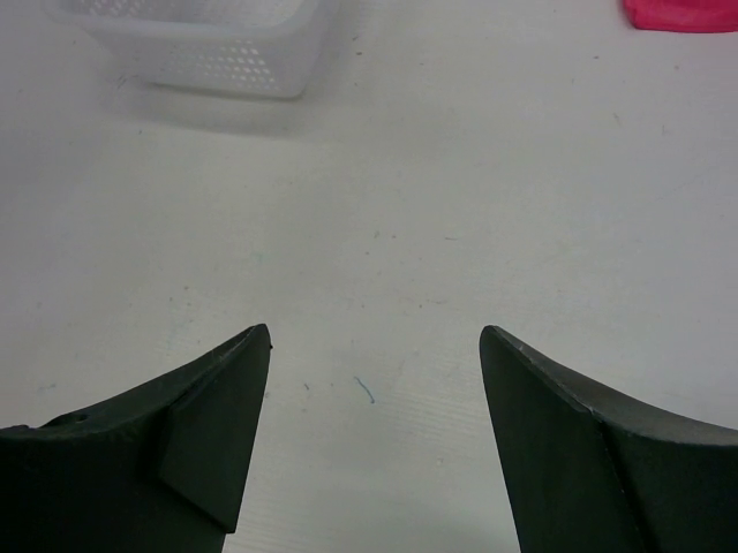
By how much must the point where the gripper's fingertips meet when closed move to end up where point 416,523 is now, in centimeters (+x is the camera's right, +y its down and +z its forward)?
(2.7, 14.1, 14.8)

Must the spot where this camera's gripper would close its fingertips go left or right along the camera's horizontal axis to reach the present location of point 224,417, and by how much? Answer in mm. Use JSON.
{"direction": "left", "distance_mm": 35}

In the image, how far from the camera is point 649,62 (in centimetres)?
44.7

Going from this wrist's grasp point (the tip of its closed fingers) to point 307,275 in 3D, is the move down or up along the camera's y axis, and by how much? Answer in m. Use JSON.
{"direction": "up", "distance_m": 0.024}

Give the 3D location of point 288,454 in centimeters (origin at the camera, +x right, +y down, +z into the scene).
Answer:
(-6.4, 12.2, 32.4)

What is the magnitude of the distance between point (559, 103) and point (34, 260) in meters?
0.521

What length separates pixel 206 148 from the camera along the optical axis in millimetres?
456

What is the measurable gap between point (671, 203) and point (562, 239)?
100 millimetres

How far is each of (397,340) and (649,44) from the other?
405 millimetres

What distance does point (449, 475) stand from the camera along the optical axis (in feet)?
1.010

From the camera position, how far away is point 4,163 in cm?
47.7

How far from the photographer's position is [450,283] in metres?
0.367

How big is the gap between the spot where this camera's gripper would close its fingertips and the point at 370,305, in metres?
0.216

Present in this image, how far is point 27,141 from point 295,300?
1.228 feet

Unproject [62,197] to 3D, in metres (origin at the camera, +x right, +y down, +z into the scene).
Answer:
(-0.315, -0.086, 0.447)

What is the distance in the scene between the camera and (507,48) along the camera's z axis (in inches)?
18.71

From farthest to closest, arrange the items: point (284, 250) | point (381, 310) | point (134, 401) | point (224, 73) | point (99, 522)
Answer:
point (224, 73) > point (284, 250) > point (381, 310) > point (134, 401) > point (99, 522)

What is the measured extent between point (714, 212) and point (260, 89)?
1.415 feet

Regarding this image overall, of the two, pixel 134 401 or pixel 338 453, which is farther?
pixel 338 453

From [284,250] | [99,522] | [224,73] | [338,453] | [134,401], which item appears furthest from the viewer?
[224,73]

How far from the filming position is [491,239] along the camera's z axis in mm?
381

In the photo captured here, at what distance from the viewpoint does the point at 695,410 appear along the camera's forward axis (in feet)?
1.014

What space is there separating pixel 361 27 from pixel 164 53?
217mm

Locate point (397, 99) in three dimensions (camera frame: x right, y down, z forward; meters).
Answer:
(0.019, -0.187, 0.459)

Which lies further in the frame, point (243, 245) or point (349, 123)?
point (349, 123)

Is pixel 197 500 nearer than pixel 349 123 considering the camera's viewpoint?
Yes

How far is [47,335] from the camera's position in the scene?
383 millimetres
